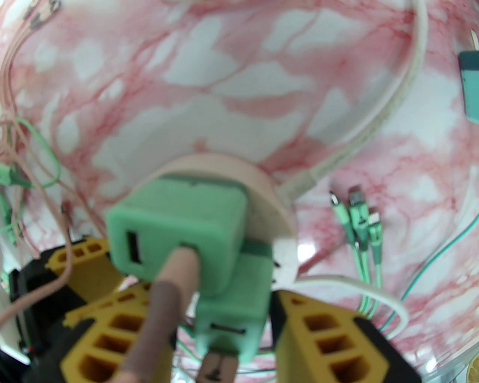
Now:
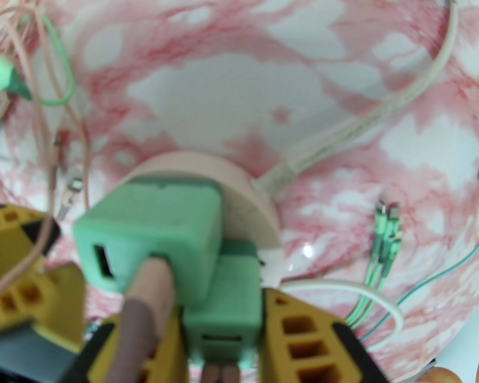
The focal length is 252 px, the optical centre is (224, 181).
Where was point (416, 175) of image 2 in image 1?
[370, 149]
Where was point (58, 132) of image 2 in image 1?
[62, 204]
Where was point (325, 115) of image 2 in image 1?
[238, 130]
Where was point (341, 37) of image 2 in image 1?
[228, 50]
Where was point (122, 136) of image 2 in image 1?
[102, 196]
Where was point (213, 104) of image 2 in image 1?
[148, 155]
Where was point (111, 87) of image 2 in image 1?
[82, 162]
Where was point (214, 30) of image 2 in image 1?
[128, 96]
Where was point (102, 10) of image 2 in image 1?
[57, 105]
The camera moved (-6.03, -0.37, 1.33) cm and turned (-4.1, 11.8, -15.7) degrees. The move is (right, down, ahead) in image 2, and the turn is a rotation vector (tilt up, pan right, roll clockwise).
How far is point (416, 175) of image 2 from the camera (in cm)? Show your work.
Match in image 1: (370, 149)
Lens distortion: too large to triangulate
Depth by eye ≈ 11.6 cm
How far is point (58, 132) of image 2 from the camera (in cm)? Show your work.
Match in image 1: (62, 204)
Lens distortion: too large to triangulate
Depth by eye ≈ 13.1 cm
